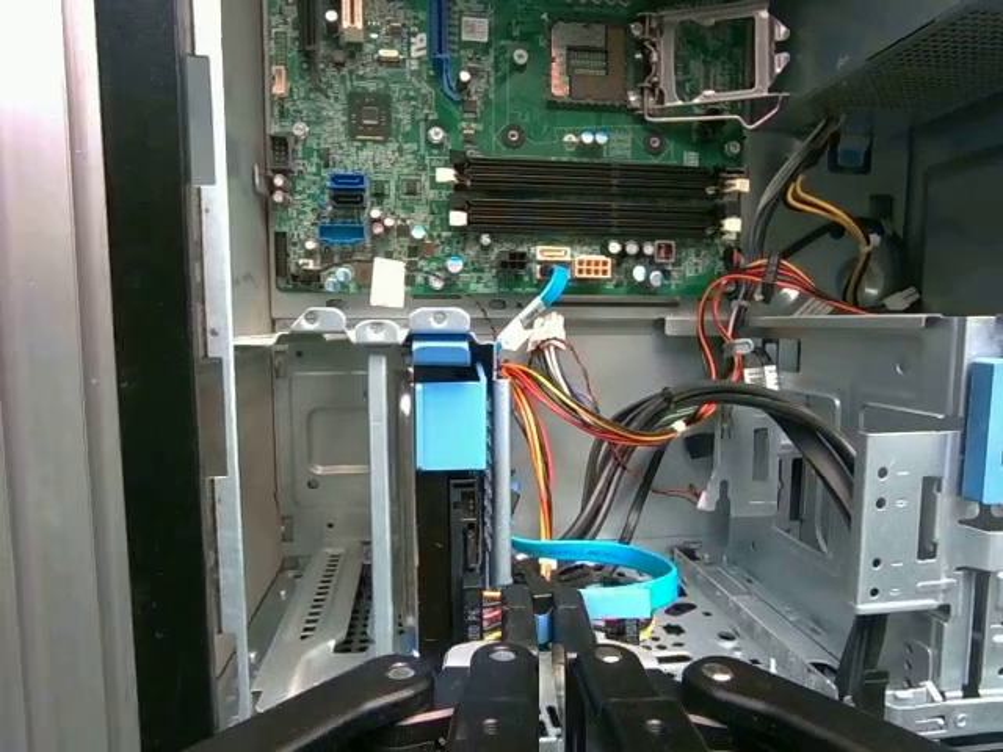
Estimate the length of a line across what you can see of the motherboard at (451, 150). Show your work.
Physical size ≈ 24.4 cm
Opposite edges: (270, 150), (742, 150)
Size in the image = 742 - 270 = 472 px
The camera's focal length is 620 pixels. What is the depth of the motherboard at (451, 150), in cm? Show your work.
Distance = focal length · physical size / size in the image = 620 · 24.4 / 472 = 32.1 cm
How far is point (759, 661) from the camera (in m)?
0.252
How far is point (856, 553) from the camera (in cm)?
20.4
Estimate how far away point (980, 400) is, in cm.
19.6
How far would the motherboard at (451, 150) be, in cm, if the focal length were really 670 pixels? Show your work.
Distance = focal length · physical size / size in the image = 670 · 24.4 / 472 = 34.6 cm
